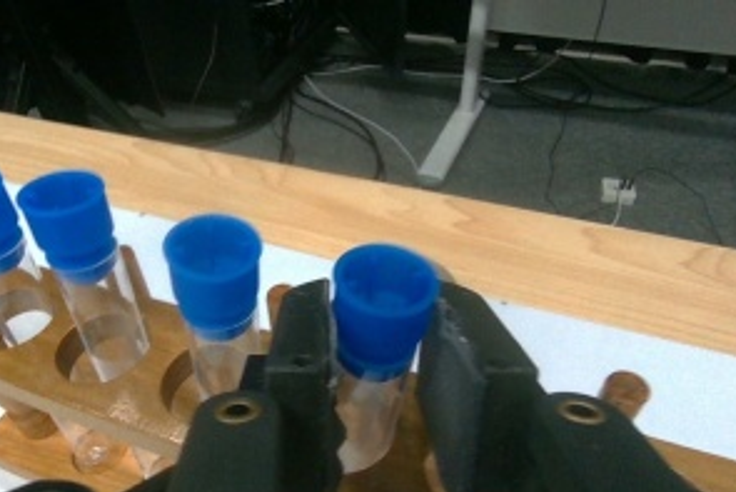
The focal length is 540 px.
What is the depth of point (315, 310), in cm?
8.4
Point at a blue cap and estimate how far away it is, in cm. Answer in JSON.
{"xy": [385, 278], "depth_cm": 7.6}
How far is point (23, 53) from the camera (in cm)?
132.4
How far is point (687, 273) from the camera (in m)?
0.278
